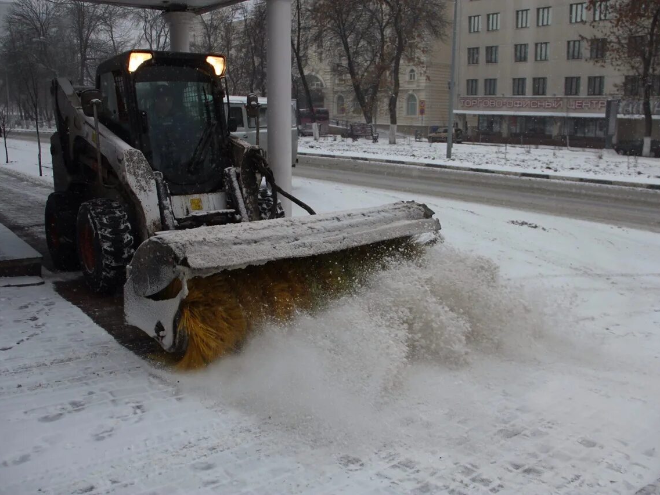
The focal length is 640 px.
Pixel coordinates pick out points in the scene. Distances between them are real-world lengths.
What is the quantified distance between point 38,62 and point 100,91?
23.0 meters

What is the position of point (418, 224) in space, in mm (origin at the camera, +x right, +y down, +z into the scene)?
(798, -209, 5755)

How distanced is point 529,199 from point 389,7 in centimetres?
2567

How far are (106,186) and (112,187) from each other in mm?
111

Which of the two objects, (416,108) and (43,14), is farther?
(416,108)

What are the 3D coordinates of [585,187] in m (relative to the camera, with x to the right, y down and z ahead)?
(7.03, -1.66, 17.51)

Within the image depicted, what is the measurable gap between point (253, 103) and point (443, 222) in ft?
15.2

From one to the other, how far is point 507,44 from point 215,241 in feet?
178

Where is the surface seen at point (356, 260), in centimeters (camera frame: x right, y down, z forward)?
(23, 11, 549)

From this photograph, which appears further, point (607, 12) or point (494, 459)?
point (607, 12)

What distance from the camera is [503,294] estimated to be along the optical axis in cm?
552

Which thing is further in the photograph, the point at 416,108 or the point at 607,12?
the point at 416,108

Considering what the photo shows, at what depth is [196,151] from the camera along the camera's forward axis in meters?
6.60

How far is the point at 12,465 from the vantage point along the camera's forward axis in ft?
11.5

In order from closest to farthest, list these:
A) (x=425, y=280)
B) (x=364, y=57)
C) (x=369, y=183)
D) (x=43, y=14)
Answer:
(x=425, y=280), (x=369, y=183), (x=43, y=14), (x=364, y=57)

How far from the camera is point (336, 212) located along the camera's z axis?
5531 mm

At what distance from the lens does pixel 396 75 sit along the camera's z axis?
38.1 metres

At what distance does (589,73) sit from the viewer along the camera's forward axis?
48.9 metres

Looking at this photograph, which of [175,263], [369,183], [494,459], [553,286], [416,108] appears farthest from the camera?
[416,108]

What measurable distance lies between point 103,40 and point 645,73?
103 feet

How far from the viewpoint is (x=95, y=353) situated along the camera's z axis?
17.0 feet

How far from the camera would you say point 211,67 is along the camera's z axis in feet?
22.3

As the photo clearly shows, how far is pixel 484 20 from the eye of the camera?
2153 inches
